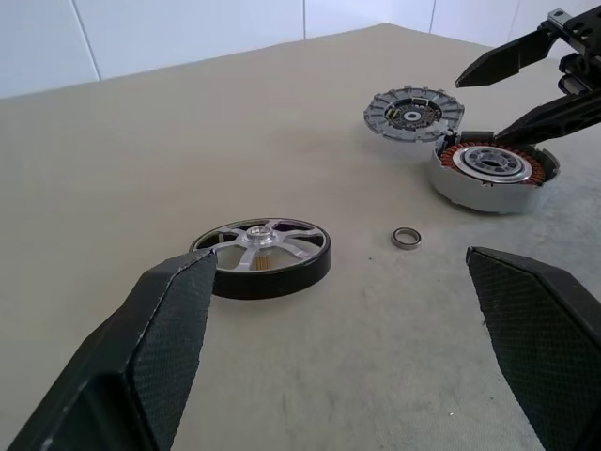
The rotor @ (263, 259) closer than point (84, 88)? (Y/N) Y
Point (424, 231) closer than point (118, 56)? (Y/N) Y
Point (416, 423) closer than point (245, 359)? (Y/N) Y
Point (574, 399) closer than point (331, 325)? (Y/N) Y
